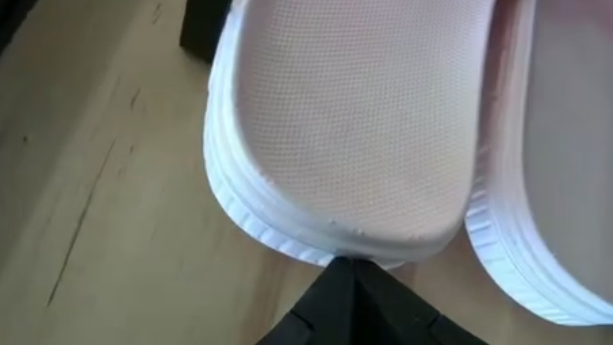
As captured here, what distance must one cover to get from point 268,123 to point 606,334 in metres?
0.164

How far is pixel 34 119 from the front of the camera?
0.120 metres

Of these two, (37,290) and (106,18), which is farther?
(106,18)

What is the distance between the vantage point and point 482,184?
13.7cm

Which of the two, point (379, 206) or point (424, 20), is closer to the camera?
point (379, 206)

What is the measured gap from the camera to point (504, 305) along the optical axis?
15.5cm

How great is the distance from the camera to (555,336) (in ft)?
0.520

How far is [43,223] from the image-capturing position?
0.114m

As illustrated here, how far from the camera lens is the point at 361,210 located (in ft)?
0.342

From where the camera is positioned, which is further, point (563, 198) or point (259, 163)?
point (563, 198)

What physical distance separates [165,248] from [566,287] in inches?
4.72

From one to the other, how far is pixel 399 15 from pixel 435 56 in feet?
0.051

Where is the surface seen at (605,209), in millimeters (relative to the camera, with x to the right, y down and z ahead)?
(106, 13, 151)

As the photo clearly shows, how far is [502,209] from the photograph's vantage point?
0.133 metres

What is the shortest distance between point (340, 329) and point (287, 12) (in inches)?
3.24

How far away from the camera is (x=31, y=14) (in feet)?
0.421

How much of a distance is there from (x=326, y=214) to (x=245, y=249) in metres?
0.039

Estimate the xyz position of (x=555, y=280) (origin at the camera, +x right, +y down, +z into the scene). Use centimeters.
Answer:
(7.6, 3.3, 12.9)

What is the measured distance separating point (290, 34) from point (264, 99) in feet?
0.067

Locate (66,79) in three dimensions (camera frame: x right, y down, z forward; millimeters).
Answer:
(-67, -26, 126)

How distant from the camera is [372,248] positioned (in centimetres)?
10.4
